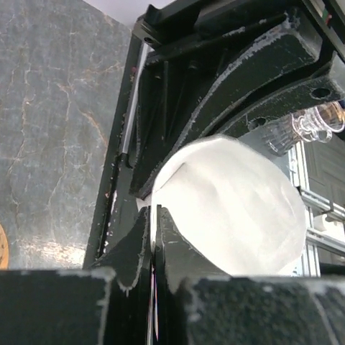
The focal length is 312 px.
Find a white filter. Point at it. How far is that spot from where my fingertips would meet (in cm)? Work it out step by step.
Where the fingertips would meet: pixel (154, 212), depth ≈ 14.9 cm
White filter: pixel (229, 208), depth ≈ 15.2 cm
Forward = object depth - fingertip depth = 15.2 - 14.9 = 0.3 cm
Right of the fingertips ≈ 3.7 cm
Down from the fingertips ≈ -0.1 cm
Distance = sqrt(forward^2 + right^2 + down^2) = sqrt(0.3^2 + 3.7^2 + (-0.1)^2) = 3.7 cm
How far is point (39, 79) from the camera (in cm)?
54.1
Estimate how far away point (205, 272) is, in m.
0.074
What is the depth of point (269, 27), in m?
0.122
